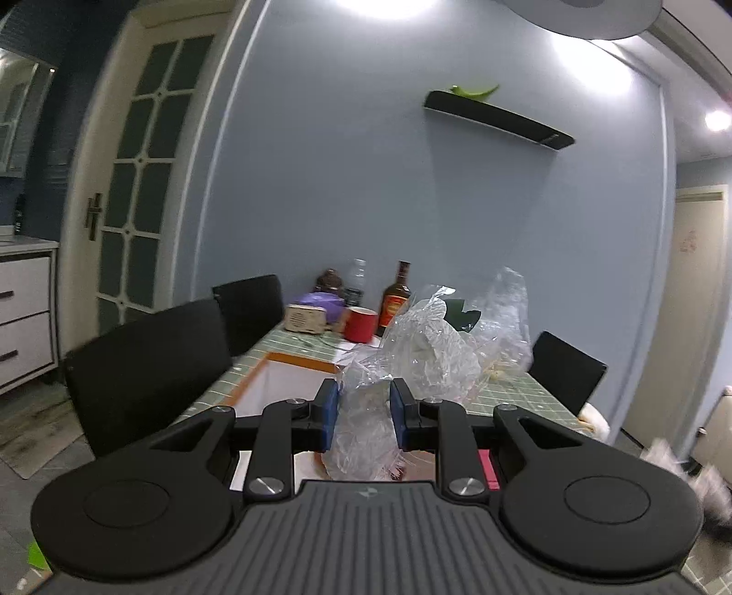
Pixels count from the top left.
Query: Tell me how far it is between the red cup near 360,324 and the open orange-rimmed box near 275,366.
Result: About 20.3 inches.
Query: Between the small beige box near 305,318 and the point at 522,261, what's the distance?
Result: I get 33.0 inches.
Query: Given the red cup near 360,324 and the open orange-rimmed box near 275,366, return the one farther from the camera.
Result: Looks like the red cup.
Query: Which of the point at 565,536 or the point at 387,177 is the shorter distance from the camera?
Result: The point at 565,536.
